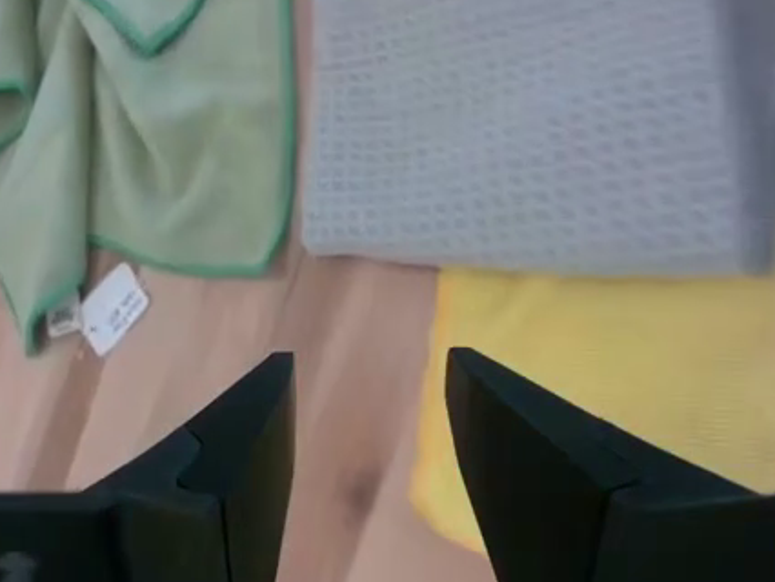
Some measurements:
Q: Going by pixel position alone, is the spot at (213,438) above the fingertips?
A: No.
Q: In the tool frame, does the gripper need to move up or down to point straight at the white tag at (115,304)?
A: Down.
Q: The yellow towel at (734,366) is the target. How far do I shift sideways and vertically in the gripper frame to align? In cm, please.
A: Right: 13.1 centimeters, down: 4.1 centimeters.
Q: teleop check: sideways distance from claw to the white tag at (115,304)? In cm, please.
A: Left: 12.5 centimeters.
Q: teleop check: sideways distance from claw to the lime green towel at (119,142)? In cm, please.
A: Left: 12.3 centimeters.
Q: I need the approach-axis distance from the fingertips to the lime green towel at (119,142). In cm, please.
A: Approximately 24.8 centimeters.
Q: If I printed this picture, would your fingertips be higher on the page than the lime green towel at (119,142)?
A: No.
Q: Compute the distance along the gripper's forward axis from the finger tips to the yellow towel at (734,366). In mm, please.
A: Approximately 78 millimeters.
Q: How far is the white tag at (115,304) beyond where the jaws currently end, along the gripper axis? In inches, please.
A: Approximately 8.5 inches.
